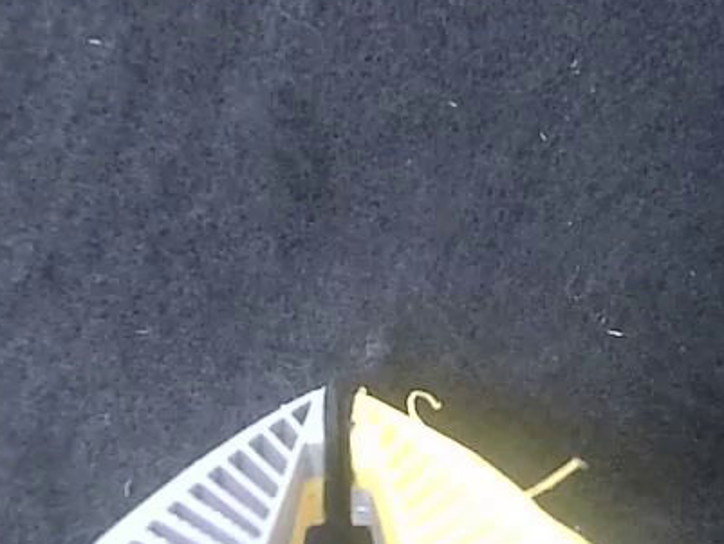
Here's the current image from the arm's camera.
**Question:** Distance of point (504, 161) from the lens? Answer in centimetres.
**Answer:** ~13.4 centimetres

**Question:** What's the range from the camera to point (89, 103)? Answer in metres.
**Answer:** ~0.135 metres

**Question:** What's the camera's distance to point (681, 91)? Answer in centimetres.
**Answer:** ~13.5 centimetres

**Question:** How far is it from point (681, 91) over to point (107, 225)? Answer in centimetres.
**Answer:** ~9.7 centimetres

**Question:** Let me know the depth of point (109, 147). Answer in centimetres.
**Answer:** ~13.5 centimetres

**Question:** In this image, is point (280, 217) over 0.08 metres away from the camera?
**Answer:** yes

